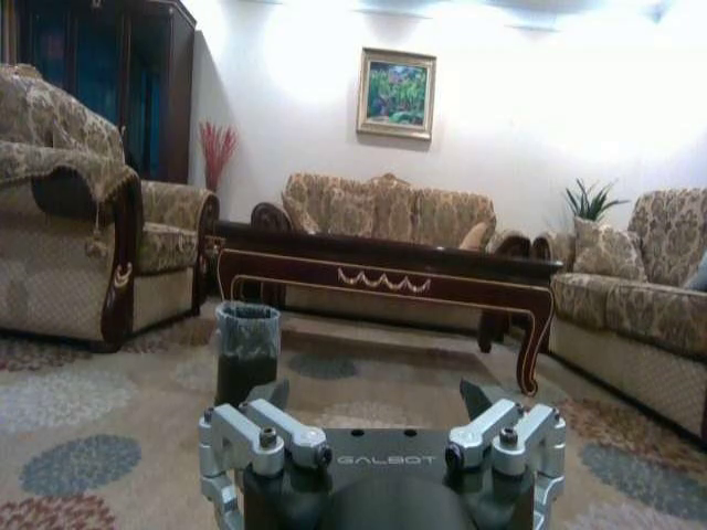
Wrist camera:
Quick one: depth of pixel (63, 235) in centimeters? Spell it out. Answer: One hundred sixty centimetres.
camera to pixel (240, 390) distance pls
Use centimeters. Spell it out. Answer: One hundred twenty-three centimetres.
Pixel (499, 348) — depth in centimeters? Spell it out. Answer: Two hundred fifty-six centimetres.
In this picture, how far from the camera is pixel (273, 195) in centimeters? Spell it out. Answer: Three hundred seventy-eight centimetres.
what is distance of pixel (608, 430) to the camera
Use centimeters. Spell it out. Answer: One hundred forty-three centimetres.
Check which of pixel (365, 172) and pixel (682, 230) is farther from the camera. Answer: Pixel (365, 172).
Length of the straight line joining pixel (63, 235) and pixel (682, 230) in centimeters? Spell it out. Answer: Three hundred thirty centimetres.
